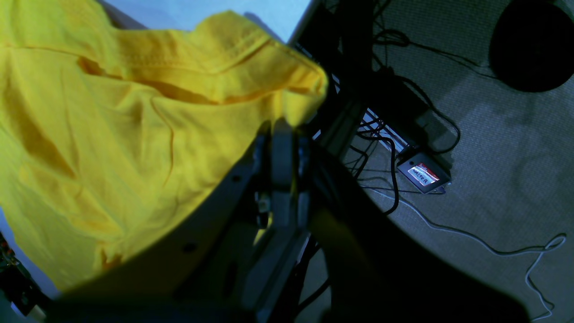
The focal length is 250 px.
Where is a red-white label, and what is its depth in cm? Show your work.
Position in the image: (419, 172)
Edge pixels: (414, 166), (432, 183)
Size in pixels = √((432 − 414)² + (183 − 166)²) = 25 px
Physical size ≈ 7.0 cm
Distance = focal length × physical size ÷ size in pixels = 250 × 7.0 ÷ 25 = 70.0 cm
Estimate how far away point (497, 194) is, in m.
0.65
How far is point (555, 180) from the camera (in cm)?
58.9
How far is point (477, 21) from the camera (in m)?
0.51
